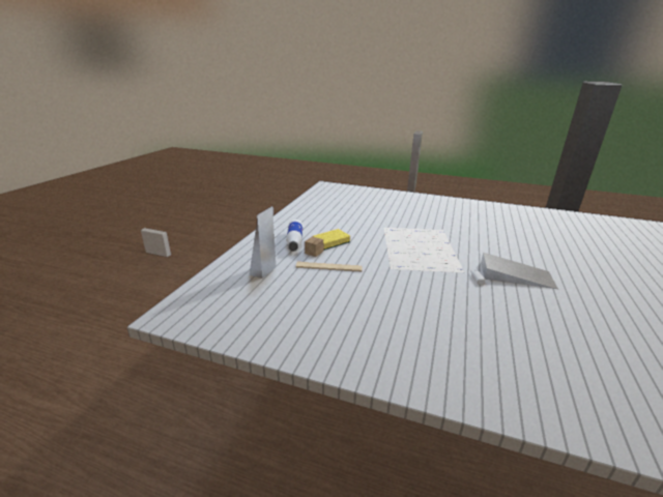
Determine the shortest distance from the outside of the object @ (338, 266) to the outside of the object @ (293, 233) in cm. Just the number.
5.7

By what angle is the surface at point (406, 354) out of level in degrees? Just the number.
0

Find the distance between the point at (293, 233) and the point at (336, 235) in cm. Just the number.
14.1

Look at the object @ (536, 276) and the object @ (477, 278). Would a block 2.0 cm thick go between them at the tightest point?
no

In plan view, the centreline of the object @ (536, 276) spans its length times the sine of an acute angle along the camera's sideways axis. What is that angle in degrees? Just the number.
76

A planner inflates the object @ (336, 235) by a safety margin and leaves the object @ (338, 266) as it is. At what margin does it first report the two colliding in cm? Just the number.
9.1

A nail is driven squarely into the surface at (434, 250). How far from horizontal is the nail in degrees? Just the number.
90

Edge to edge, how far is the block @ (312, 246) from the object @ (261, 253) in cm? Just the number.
11.3

